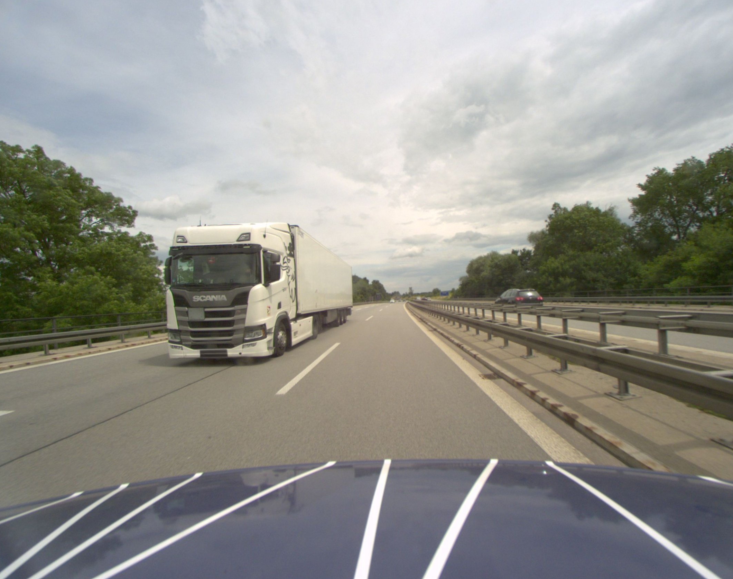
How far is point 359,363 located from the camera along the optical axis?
810 centimetres

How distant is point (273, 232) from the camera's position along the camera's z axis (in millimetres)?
9309

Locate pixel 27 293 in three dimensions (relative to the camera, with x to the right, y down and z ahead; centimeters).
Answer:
(-2292, 32, 2316)

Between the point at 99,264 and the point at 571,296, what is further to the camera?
the point at 99,264

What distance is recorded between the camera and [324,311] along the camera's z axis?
14.1 metres

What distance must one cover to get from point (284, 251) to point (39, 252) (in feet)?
81.9

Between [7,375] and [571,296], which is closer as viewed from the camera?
[7,375]

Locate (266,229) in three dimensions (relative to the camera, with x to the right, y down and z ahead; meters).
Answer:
(-2.78, -1.68, 9.19)

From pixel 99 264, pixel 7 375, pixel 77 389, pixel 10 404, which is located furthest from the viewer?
pixel 99 264

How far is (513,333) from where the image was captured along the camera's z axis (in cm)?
873

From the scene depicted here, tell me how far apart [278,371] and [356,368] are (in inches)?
72.8

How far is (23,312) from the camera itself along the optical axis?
71.9 feet

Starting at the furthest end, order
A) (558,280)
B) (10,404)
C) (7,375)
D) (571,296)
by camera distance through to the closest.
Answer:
(558,280) → (571,296) → (7,375) → (10,404)

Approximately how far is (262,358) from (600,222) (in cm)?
6176

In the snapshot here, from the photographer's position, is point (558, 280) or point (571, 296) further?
point (558, 280)

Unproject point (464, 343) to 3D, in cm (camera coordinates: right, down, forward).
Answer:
(309, 168, 952)

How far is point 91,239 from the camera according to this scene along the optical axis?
28348mm

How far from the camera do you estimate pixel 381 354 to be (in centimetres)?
922

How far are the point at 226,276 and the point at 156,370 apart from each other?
10.3 feet

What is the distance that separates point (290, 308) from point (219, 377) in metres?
3.00

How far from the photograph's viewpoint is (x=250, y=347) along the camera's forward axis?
25.2ft

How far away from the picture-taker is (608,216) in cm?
5295

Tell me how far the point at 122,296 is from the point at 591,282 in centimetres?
5708
